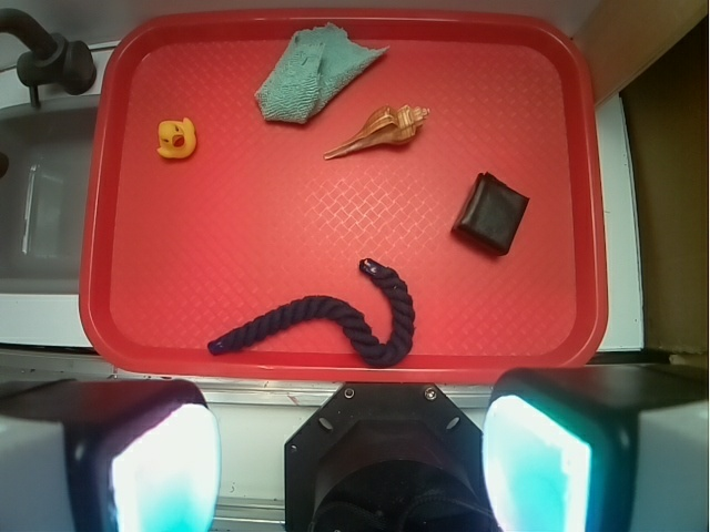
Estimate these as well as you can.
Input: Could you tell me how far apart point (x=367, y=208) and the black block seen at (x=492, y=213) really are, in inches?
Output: That's roughly 3.7 inches.
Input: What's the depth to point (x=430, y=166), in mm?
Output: I'd estimate 295 millimeters.
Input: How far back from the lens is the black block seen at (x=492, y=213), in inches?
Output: 10.8 inches, roughly.
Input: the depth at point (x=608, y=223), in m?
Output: It's about 0.292 meters away.
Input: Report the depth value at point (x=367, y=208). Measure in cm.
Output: Maybe 29.4 centimeters.
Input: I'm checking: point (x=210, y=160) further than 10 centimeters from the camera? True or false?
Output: true
